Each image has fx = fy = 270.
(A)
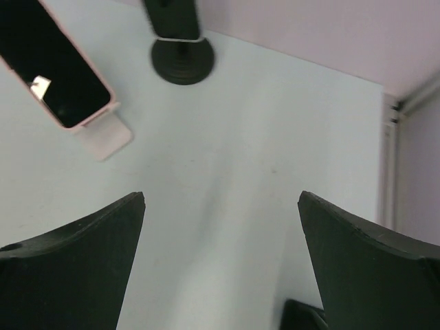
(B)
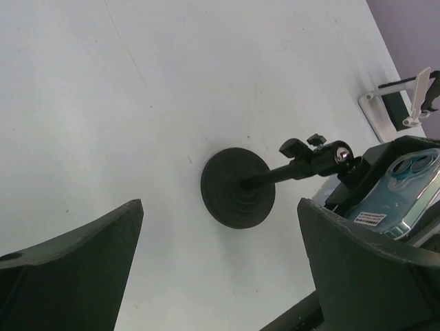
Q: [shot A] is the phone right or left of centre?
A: left
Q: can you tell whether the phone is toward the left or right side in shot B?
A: right
